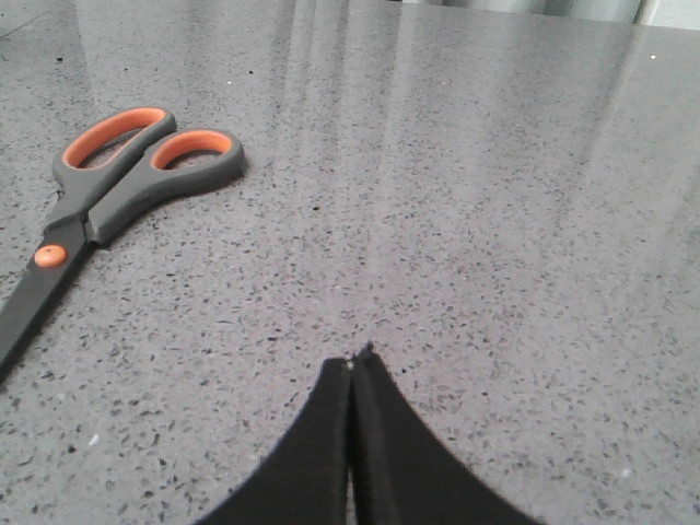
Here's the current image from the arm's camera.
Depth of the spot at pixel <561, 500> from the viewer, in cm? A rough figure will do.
~14 centimetres

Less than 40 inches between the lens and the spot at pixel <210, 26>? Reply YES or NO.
YES

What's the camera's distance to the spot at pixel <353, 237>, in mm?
~229 millimetres

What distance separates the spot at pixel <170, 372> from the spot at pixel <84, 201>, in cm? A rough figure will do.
~9 centimetres

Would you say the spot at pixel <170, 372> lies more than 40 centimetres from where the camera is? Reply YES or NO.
NO

